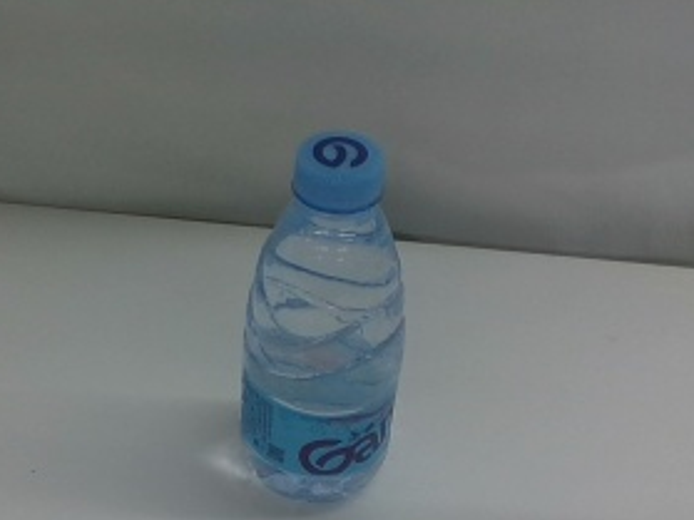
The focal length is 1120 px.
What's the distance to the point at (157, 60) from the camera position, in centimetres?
About 58.3 cm
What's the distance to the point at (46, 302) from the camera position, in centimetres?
About 56.1 cm
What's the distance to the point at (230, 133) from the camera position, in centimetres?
About 61.2 cm
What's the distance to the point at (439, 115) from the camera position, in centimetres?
About 60.5 cm
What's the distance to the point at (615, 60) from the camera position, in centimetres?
About 58.6 cm
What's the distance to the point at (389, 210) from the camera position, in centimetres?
About 64.7 cm
